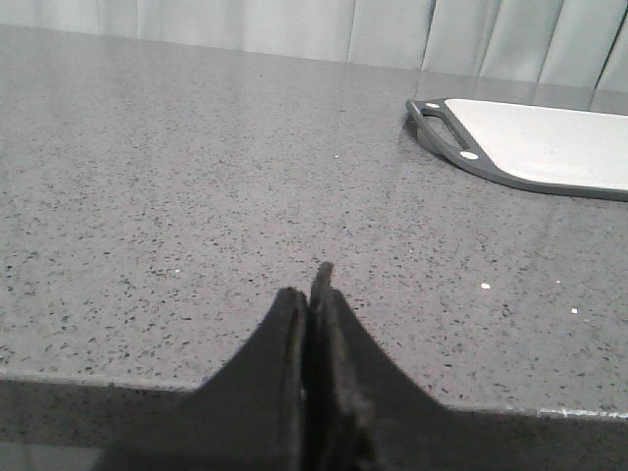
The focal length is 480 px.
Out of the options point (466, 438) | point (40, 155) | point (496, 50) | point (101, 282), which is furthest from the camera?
point (496, 50)

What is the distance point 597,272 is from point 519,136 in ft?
0.731

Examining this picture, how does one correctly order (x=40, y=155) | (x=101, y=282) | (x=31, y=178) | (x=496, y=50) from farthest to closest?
1. (x=496, y=50)
2. (x=40, y=155)
3. (x=31, y=178)
4. (x=101, y=282)

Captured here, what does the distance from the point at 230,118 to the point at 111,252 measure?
232mm

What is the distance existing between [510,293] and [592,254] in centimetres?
8.2

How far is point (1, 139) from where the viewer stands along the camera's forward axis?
1.155 feet

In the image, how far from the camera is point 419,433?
0.202ft

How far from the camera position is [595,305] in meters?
0.249

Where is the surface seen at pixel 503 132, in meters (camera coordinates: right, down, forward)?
(0.186, -0.080, 0.476)

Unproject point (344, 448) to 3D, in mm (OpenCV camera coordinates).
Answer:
(4, 33, 69)

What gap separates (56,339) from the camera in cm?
19.1

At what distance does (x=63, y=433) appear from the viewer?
0.591ft

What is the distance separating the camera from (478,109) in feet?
1.793

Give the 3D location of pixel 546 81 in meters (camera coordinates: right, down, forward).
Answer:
(0.361, -0.206, 0.757)

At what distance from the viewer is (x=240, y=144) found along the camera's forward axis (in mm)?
395

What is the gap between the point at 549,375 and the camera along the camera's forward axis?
7.95 inches

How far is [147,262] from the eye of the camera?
0.241m

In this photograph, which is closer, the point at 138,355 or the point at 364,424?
the point at 364,424

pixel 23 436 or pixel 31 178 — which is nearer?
pixel 23 436

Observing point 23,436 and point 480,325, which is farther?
point 480,325

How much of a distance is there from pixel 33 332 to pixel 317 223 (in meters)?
0.157

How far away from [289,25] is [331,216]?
50.3cm

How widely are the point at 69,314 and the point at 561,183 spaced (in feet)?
1.127
